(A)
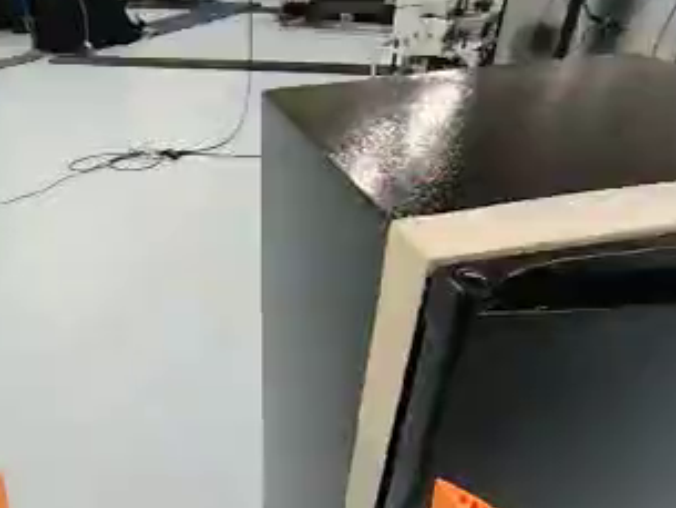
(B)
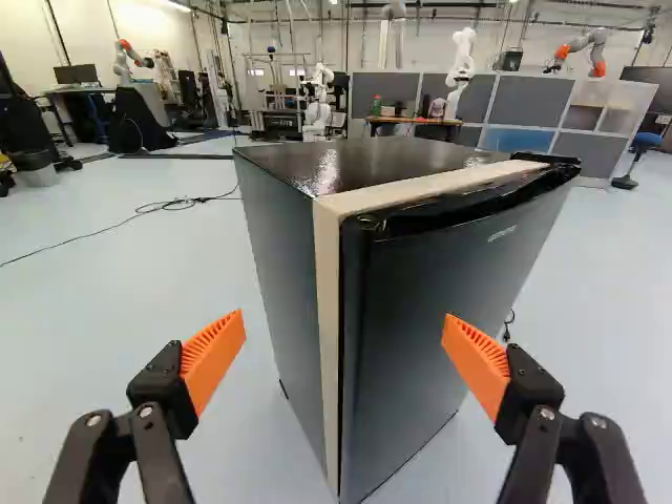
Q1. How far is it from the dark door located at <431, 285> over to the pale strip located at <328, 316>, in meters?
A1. 0.13 meters.

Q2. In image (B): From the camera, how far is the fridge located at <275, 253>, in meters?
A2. 0.44 meters.

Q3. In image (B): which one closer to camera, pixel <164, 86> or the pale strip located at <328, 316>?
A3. The pale strip located at <328, 316>.

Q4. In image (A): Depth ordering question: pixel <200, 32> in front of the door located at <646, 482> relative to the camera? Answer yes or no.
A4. No.

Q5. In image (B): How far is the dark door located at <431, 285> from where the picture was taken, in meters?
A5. 0.30 meters.

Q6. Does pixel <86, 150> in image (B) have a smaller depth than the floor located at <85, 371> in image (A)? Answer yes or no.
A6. No.

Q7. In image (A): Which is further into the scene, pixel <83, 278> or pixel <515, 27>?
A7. Pixel <515, 27>.

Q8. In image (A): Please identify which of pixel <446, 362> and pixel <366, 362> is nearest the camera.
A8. Pixel <446, 362>.

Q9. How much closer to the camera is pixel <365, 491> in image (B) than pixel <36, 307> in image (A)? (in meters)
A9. 0.95 meters.

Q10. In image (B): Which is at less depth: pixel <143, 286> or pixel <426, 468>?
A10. Pixel <426, 468>.

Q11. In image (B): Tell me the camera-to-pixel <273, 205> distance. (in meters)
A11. 0.37 meters.

